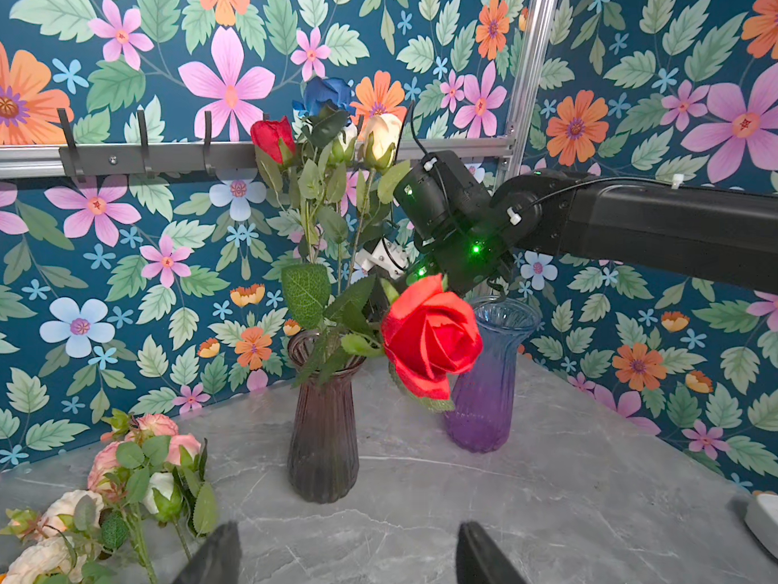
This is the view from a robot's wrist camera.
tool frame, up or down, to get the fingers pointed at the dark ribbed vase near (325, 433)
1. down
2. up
1
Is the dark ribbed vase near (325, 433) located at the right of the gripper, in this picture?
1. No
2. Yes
1
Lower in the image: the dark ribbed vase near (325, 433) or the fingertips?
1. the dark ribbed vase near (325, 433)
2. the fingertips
2
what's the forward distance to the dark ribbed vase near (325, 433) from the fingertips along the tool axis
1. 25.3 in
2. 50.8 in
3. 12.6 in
3
